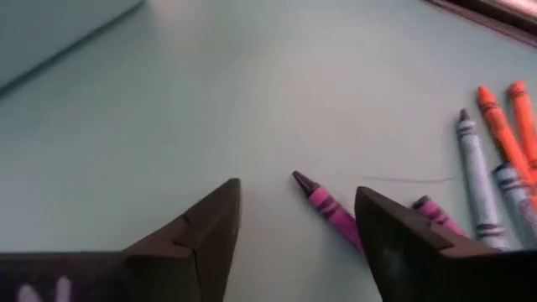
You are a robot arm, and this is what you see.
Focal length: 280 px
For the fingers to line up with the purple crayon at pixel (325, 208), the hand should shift 1.0 cm right.
